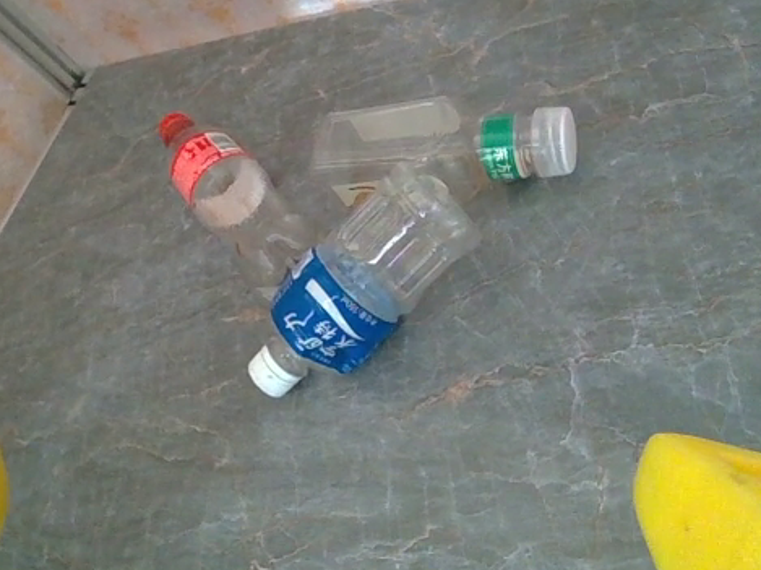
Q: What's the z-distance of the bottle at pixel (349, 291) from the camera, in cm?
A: 35.1 centimeters, roughly.
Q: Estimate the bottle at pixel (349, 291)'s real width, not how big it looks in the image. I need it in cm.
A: roughly 6.5 centimeters
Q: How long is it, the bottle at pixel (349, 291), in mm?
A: Best guess, 163 millimeters.
